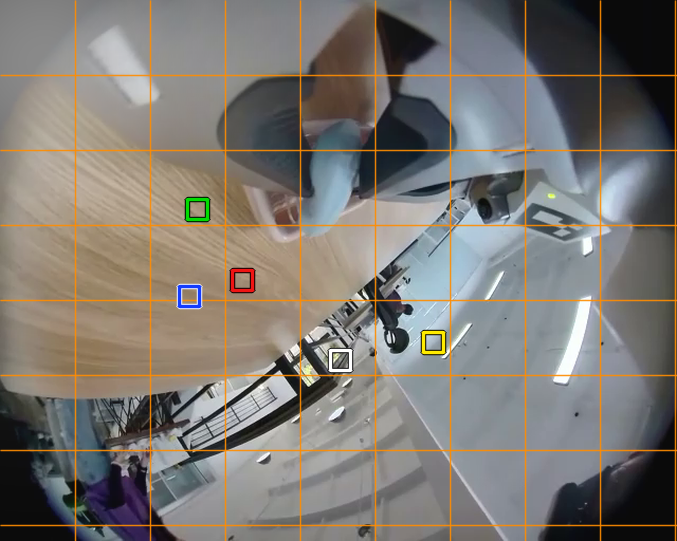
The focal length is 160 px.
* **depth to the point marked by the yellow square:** 4.234 metres
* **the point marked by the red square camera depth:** 0.179 metres
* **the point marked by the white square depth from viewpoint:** 1.028 metres
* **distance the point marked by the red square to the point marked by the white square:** 1.039 metres
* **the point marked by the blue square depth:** 0.135 metres
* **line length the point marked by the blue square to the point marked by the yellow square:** 5.535 metres
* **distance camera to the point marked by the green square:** 0.092 metres
